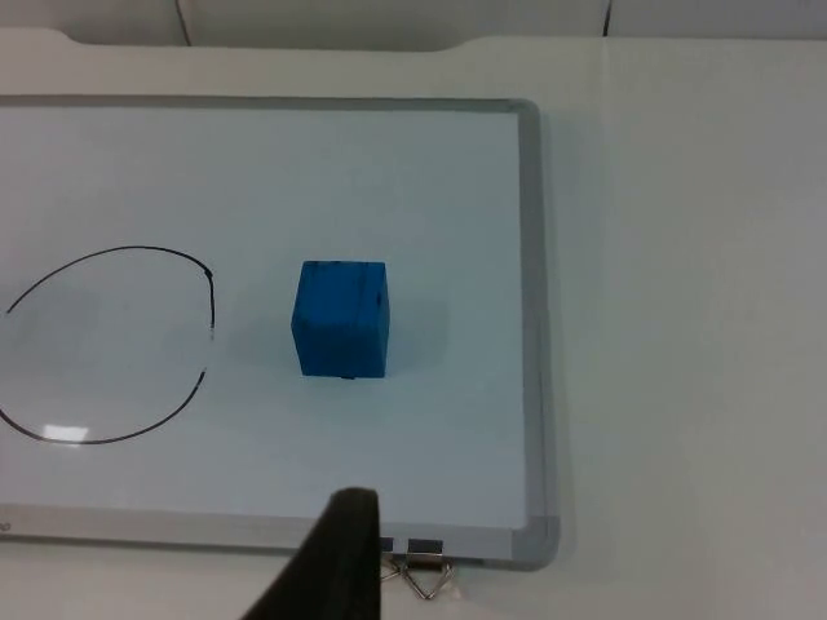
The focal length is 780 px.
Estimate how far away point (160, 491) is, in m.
0.427
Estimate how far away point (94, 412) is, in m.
0.462
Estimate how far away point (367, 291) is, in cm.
44.2
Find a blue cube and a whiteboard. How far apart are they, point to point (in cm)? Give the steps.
Blue cube: pixel (340, 323), depth ≈ 42.9 cm
Whiteboard: pixel (162, 220), depth ≈ 56.6 cm
Offset in the image plane ≈ 15.9 cm
Depth offset = 56.6 − 42.9 = 13.7 cm
Total distance = √(offset in the image plane² + depth offset²) = √(15.9² + 13.7²) = 21.0 cm
